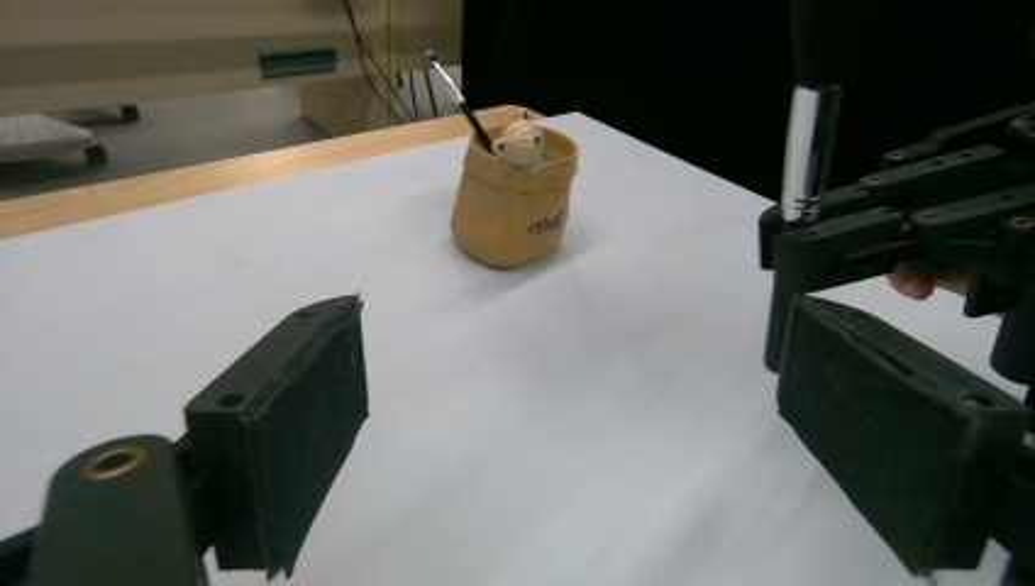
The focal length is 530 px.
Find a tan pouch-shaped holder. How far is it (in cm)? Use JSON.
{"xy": [513, 201], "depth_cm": 34.0}
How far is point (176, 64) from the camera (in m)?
1.238
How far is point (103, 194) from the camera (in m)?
0.416
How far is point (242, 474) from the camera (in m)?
0.064
